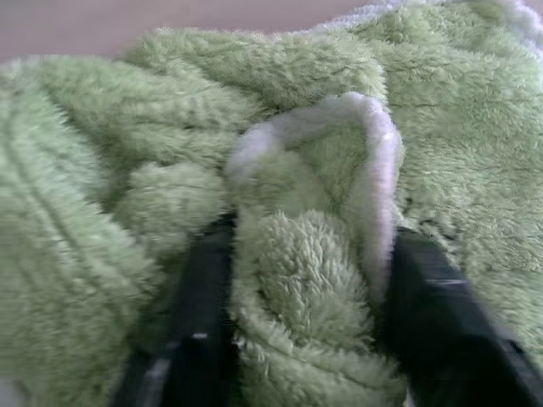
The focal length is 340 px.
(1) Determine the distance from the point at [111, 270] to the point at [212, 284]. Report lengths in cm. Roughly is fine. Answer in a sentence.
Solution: The distance separating the point at [111, 270] and the point at [212, 284] is roughly 2 centimetres.
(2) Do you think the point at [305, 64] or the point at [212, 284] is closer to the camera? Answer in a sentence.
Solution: Between the point at [305, 64] and the point at [212, 284], the one that comes first in depth is the point at [212, 284].
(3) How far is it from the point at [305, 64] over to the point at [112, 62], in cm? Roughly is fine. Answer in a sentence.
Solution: Taking depth into account, the point at [305, 64] and the point at [112, 62] are 5 centimetres apart.
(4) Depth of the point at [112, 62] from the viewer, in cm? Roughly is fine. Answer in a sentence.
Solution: Along the camera's viewing axis, the point at [112, 62] is 9 centimetres out.
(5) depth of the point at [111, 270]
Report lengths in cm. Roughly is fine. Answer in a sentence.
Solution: The range from the camera to the point at [111, 270] is 7 centimetres.
